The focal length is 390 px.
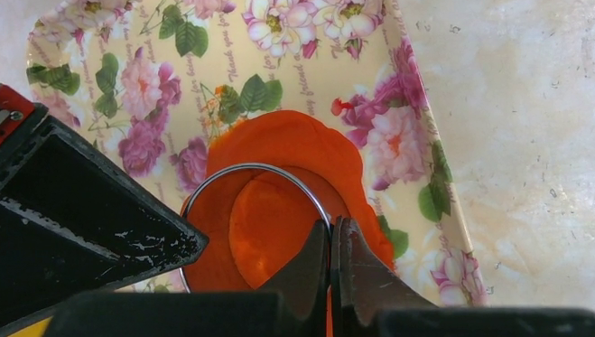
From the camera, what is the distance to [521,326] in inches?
1.19

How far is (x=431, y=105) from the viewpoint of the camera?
0.509ft

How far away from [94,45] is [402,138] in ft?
0.630

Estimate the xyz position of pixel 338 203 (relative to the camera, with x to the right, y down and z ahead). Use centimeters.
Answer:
(1.8, 1.6, 17.2)

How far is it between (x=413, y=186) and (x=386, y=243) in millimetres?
27

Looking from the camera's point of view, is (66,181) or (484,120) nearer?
(66,181)

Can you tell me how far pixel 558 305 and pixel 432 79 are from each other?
0.101 metres

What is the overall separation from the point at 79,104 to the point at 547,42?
25.2 centimetres

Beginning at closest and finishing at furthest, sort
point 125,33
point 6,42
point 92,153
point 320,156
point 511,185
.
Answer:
point 92,153
point 511,185
point 320,156
point 125,33
point 6,42

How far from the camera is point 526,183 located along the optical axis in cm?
14.3

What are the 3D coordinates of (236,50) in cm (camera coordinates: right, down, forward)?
(-2.9, -5.8, 19.6)

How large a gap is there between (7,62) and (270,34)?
20.6 cm

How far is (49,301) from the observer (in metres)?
0.127

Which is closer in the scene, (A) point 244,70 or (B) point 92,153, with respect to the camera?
(B) point 92,153

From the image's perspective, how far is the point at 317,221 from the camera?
14.0 centimetres

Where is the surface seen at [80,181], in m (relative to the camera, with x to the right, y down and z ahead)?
(-0.067, 0.004, 0.128)

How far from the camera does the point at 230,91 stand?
0.197m

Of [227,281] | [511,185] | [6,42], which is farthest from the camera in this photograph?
[6,42]

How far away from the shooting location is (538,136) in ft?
0.462

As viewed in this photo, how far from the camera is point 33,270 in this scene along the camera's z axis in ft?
0.404

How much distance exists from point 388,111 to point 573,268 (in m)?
0.094

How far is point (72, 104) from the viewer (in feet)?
0.826

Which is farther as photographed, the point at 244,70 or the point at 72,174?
the point at 244,70
